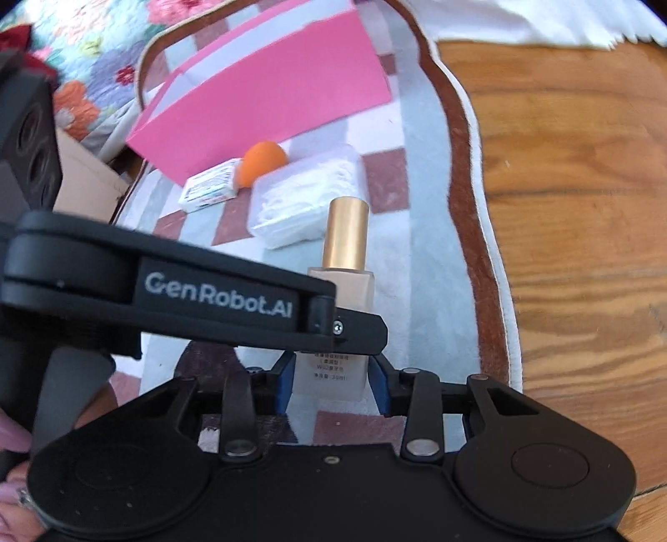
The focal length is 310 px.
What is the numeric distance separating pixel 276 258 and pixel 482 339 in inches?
6.36

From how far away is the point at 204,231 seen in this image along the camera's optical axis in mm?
300

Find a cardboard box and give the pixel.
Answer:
[87, 179]

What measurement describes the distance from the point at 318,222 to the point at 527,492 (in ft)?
0.668

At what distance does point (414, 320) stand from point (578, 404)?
0.114m

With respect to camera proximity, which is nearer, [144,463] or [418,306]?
[144,463]

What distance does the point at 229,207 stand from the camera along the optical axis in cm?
29.8

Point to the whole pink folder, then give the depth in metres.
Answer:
(267, 91), 0.249 metres

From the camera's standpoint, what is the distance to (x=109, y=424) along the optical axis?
5.6 centimetres

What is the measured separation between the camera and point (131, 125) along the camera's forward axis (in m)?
0.481

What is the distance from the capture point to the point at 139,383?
0.859ft

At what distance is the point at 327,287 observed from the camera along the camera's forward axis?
0.082 m

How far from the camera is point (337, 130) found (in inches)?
11.02

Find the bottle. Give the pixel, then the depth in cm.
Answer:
(333, 375), 12.9 cm

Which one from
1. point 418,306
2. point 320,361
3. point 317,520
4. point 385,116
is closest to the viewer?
point 317,520

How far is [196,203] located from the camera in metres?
0.313

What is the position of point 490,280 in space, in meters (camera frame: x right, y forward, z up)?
(0.096, 0.169, 0.005)

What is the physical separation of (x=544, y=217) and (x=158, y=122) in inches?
14.36

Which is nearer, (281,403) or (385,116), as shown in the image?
(281,403)

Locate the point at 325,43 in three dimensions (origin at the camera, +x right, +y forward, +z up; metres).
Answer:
(-0.004, 0.206, 0.213)
